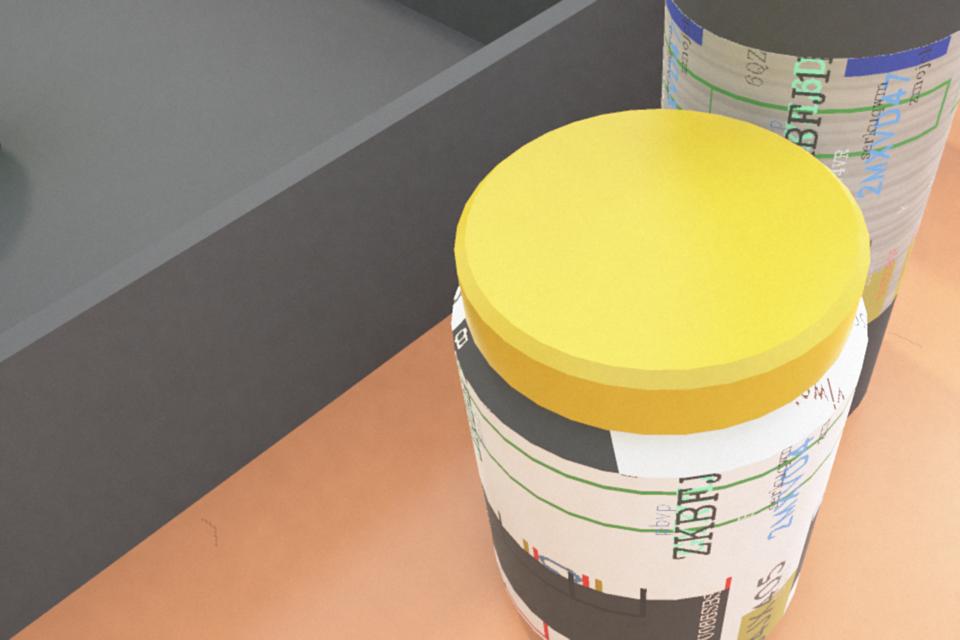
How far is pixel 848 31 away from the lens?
0.515ft

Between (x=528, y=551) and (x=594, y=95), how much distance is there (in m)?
0.155

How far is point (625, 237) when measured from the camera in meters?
0.150

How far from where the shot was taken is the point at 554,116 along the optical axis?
0.275 metres

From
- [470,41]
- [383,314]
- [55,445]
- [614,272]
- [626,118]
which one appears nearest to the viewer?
[614,272]

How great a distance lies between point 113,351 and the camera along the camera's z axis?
0.682ft

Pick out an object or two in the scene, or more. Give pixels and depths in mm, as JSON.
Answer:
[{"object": "jar", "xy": [657, 369], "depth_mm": 131}]

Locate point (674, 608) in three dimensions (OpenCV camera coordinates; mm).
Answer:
(37, 54, 174)

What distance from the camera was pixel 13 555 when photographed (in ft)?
0.714

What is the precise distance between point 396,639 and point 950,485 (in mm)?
141

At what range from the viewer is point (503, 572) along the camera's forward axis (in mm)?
211

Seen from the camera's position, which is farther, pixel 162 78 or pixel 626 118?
pixel 162 78

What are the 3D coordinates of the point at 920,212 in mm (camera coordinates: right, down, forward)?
(95, -23, 200)

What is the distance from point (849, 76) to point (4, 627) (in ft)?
0.741

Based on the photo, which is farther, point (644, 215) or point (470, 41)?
point (470, 41)

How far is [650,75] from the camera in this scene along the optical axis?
29.8 centimetres

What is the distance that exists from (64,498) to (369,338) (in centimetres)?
9.0

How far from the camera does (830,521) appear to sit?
22.7 cm
